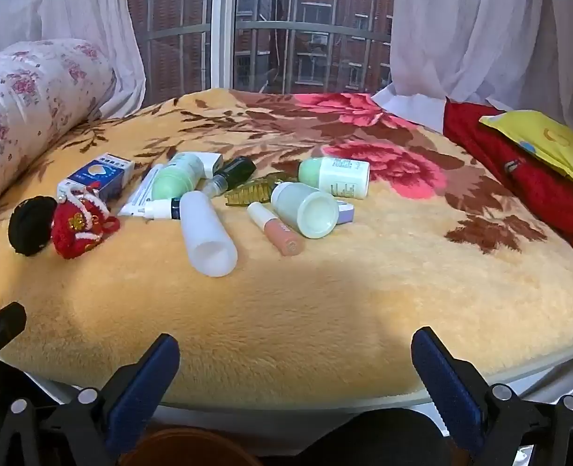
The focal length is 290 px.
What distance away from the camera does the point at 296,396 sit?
0.153 metres

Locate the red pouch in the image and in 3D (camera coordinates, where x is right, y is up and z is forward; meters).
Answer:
(80, 228), at (-0.176, 0.008, 0.201)

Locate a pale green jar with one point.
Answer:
(306,209)

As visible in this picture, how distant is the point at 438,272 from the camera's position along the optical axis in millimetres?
202

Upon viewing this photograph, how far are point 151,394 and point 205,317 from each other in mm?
89

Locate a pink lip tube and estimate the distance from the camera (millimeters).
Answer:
(277, 230), 230 millimeters

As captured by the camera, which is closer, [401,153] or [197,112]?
[401,153]

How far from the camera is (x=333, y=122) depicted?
1.869 feet

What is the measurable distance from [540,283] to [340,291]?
0.199 metres

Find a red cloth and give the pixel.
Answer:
(564,211)

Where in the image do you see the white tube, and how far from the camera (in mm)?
(206, 235), 171 mm

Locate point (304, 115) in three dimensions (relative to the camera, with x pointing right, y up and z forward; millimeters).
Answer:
(38, 256, 590)

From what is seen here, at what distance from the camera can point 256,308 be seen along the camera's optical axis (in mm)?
173

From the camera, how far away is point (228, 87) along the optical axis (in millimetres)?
663

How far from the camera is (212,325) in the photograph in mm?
163

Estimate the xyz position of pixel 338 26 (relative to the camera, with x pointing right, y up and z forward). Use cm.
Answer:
(14.3, 59.7, 66.1)

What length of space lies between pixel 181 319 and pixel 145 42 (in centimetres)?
88.2

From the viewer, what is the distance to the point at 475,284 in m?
0.189

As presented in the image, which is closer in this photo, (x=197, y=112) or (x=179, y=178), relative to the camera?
(x=179, y=178)

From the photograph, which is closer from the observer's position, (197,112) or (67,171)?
(67,171)

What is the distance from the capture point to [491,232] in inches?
10.31

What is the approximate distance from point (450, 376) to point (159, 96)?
3.142ft
